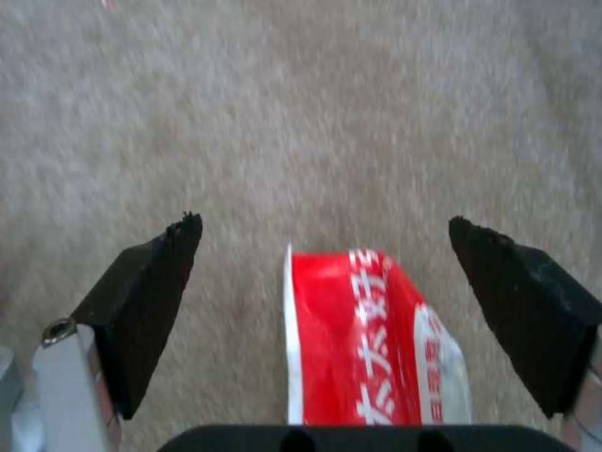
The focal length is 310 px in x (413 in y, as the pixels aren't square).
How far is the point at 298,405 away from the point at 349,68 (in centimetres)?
21.9

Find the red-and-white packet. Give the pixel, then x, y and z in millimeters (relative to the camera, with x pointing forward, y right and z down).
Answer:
(370, 338), at (159, 36, 43)

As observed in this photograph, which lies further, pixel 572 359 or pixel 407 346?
pixel 407 346

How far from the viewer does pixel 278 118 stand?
0.25 meters

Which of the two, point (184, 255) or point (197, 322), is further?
point (197, 322)

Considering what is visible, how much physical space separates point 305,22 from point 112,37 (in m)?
0.18

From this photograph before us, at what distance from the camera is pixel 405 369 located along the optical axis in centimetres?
14.6

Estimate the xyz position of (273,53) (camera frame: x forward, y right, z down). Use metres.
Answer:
(0.275, -0.025, -0.119)

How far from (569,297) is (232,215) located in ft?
0.58

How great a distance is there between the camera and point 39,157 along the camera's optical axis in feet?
0.71

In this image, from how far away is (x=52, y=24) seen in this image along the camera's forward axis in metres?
0.27

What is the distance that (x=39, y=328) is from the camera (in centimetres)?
17.2

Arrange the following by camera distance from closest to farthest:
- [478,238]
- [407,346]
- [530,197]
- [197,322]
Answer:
[478,238], [407,346], [197,322], [530,197]

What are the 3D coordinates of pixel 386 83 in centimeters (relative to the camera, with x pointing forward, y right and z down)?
(27.1, 7.6, -9.7)

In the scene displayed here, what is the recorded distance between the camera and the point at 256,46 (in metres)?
0.28

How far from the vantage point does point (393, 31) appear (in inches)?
11.86

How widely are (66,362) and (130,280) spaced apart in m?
0.02

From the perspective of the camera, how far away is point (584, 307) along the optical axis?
73 mm
